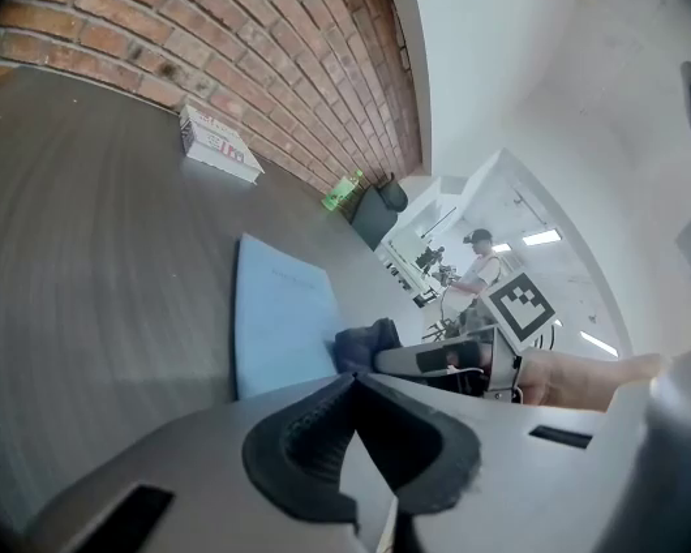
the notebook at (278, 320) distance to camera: 19.2 cm
